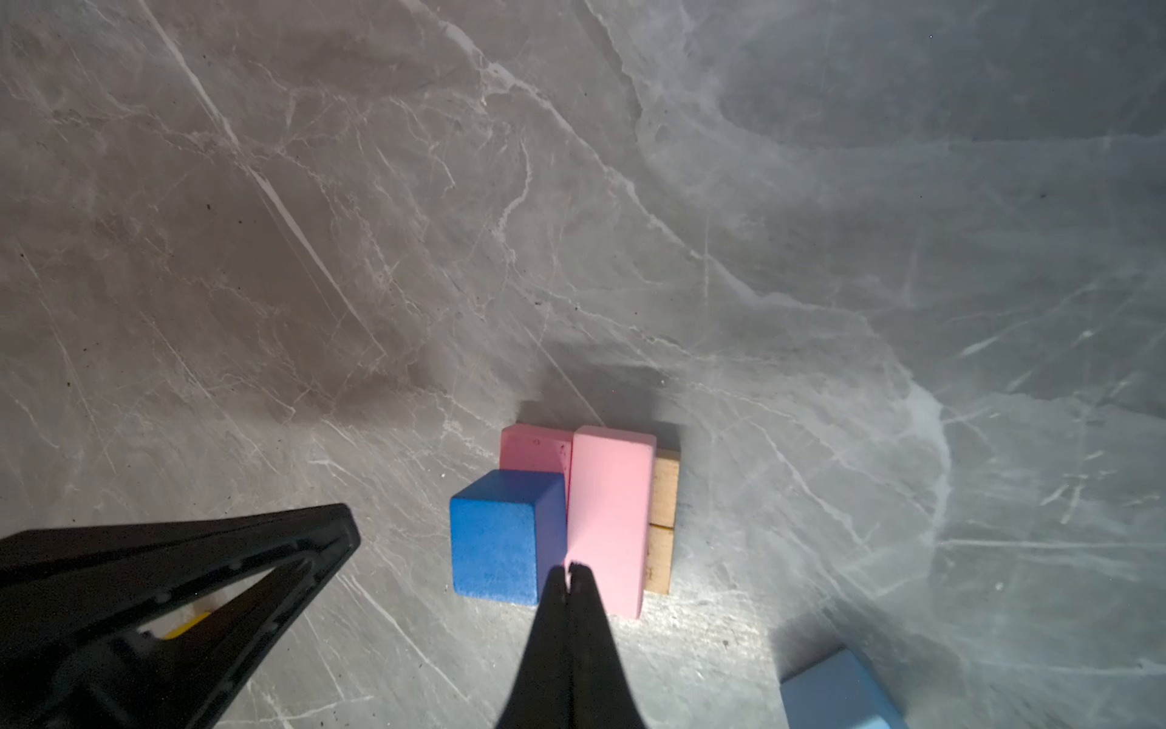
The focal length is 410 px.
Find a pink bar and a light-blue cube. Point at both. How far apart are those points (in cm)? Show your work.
Pink bar: pixel (536, 449), depth: about 15.6 cm
Light-blue cube: pixel (832, 697), depth: about 14.0 cm
Gap across the image: about 12.8 cm
Depth gap = 15.6 - 14.0 = 1.6 cm
Straight-line distance = sqrt(gap across the image^2 + depth gap^2) = sqrt(12.8^2 + 1.6^2) = 12.9 cm
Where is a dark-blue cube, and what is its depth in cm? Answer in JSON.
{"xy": [507, 512], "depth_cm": 12.7}
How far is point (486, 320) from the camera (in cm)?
19.3
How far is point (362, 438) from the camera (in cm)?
21.6
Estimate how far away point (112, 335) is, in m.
0.276
